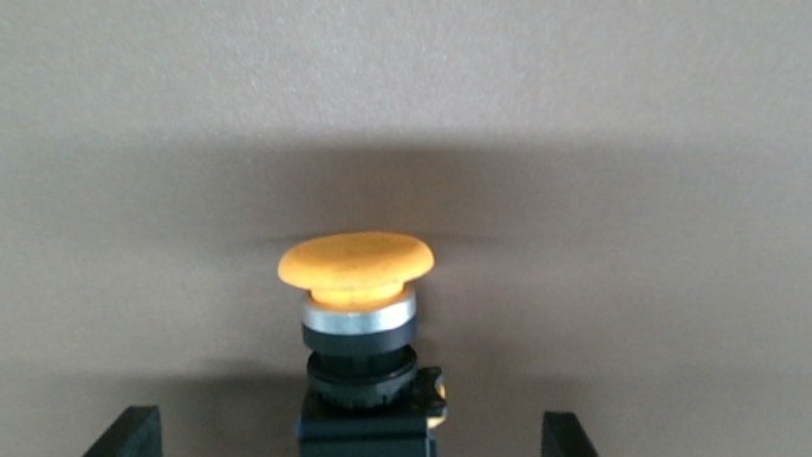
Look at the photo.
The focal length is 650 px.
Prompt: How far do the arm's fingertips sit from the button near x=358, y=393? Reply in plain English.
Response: The straight-line distance between the gripper tips and the button near x=358, y=393 is 13 millimeters.

